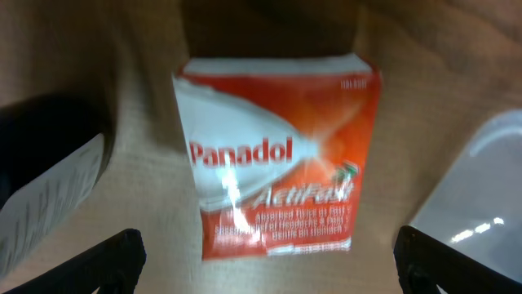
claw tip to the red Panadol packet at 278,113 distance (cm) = 4.6
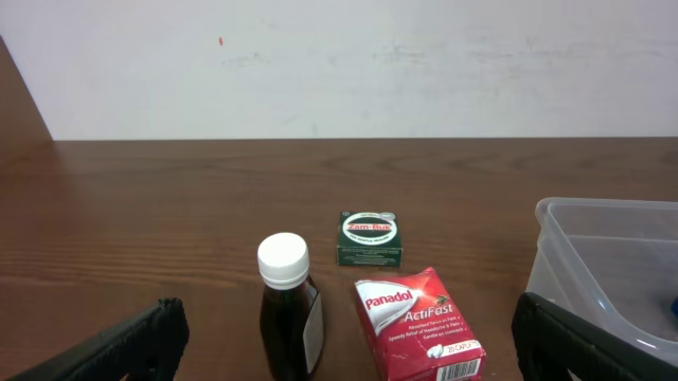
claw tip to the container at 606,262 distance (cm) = 28.6
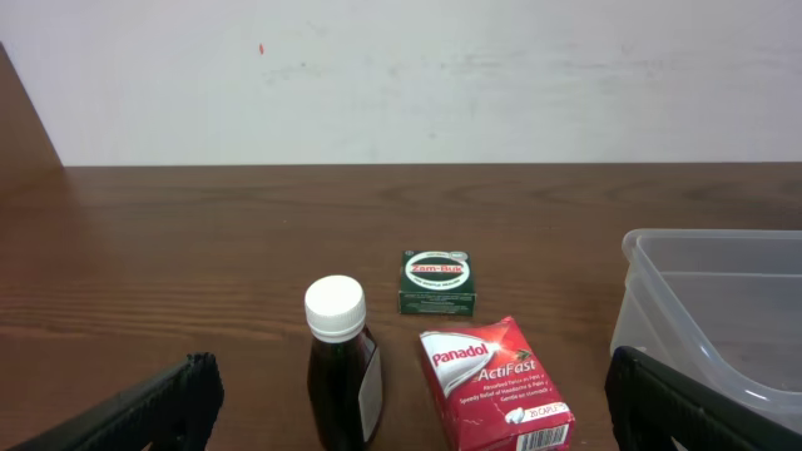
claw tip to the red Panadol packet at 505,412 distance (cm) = 16.1
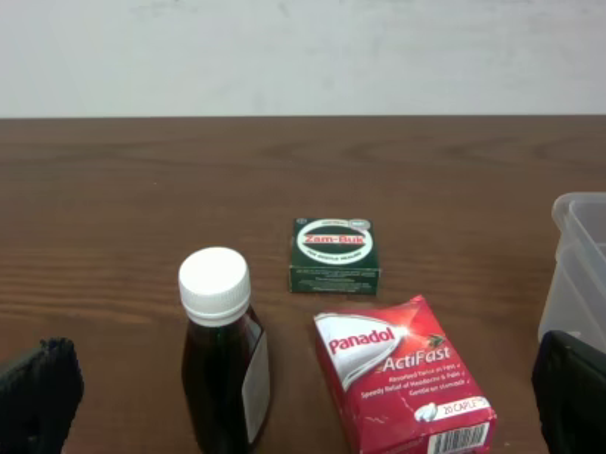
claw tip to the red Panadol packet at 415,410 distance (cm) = 16.1
